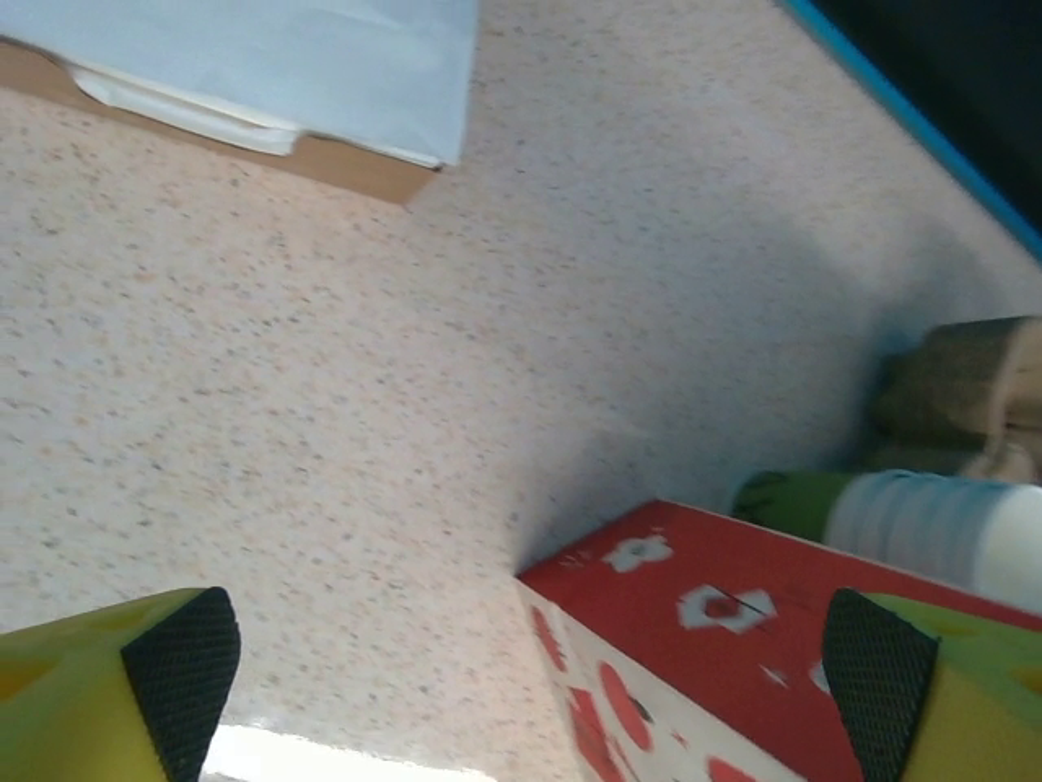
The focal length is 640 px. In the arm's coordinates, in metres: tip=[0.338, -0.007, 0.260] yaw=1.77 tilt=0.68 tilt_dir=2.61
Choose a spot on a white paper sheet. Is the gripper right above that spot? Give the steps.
White paper sheet: pixel (363, 72)
Going straight down, the gripper lands at: (293, 464)
Gap right in the picture ≈ 0.018 m
Gap up in the picture ≈ 0.172 m
Picture right, in the arm's axes = (cos(yaw), sin(yaw)) = (cos(1.77), sin(1.77)) = (-0.198, 0.980)
Picture up, in the arm's axes = (-sin(yaw), cos(yaw)) = (-0.980, -0.198)
Move = gap right * picture right + gap up * picture up = 0.018 * (-0.198, 0.980) + 0.172 * (-0.980, -0.198) = (-0.172, -0.016) m
Goal = tip + move = (0.338, -0.007) + (-0.172, -0.016) = (0.166, -0.023) m
Distance to move = sqrt((-0.172)^2 + (-0.016)^2) = 0.173 m
Lined up (within 0.02 m)? 0.173 >= 0.02, so no
